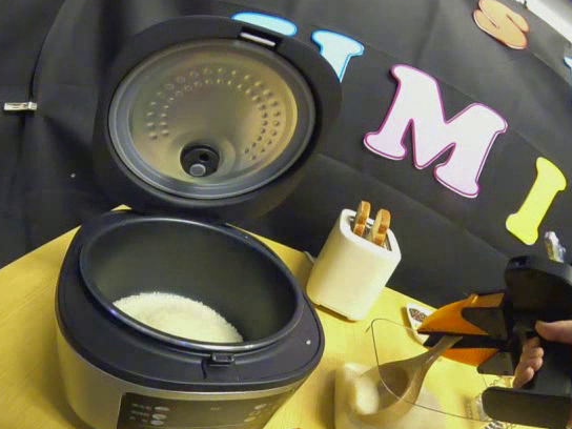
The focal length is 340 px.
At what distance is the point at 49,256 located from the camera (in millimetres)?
431

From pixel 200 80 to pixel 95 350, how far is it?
273 millimetres

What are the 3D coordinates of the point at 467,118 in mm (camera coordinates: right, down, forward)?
(500, -319, 781)

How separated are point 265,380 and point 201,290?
20.5 centimetres

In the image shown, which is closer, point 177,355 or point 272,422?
point 177,355

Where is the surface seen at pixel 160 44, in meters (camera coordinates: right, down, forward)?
(-0.091, -0.170, 0.238)

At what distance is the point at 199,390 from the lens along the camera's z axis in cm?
17.1

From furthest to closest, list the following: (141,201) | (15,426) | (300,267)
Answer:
(300,267) > (141,201) > (15,426)

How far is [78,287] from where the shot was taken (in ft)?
0.660

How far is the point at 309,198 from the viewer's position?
0.843 metres

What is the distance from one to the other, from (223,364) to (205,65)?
0.923ft

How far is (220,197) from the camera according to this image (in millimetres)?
374

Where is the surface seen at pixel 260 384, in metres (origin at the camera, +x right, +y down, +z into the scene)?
(-0.013, 0.123, 0.191)

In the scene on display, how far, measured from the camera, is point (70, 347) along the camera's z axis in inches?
6.23

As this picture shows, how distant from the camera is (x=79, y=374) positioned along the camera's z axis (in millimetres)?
163

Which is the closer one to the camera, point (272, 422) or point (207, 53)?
point (207, 53)

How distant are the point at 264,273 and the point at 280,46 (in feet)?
0.849

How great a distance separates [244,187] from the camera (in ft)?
1.246

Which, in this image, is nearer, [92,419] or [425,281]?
[92,419]

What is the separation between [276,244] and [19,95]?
0.815 m

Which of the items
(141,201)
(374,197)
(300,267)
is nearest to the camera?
(141,201)

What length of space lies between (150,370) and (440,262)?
0.886 m

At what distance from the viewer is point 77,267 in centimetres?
21.9
